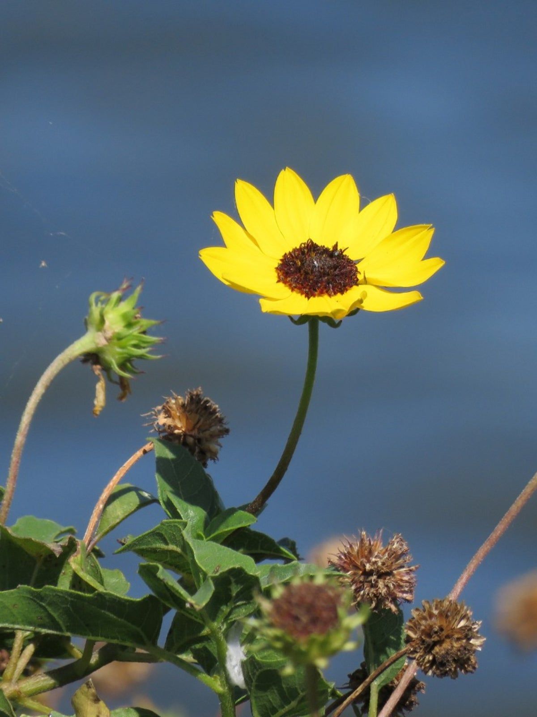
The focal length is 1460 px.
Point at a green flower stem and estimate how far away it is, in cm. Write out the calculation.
Location: (296, 421)
Edges: (256, 514), (318, 317)
Span in the image = √((318 - 256)² + (514 - 317)²) = 207 px
Real span ≈ 5.1 cm
Depth = focal length · real span / span in the image = 1460 · 5.1 / 207 = 36.0 cm
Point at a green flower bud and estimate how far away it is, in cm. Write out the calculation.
Location: (117, 339)
Edges: (96, 414), (125, 281)
Span in the image = √((125 - 96)² + (414 - 281)²) = 136 px
Real span ≈ 3.5 cm
Depth = focal length · real span / span in the image = 1460 · 3.5 / 136 = 37.6 cm
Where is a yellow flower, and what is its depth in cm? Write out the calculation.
Location: (320, 249)
Edges: (204, 249), (442, 264)
Span in the image = √((442 - 204)² + (264 - 249)²) = 238 px
Real span ≈ 6.7 cm
Depth = focal length · real span / span in the image = 1460 · 6.7 / 238 = 41.1 cm
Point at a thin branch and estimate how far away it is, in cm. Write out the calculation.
Location: (108, 493)
Edges: (82, 540), (150, 441)
Span in the image = √((150 - 82)² + (540 - 441)²) = 120 px
Real span ≈ 3.1 cm
Depth = focal length · real span / span in the image = 1460 · 3.1 / 120 = 37.7 cm
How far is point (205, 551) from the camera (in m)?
0.332
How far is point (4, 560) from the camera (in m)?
0.370
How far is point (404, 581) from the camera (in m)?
0.357
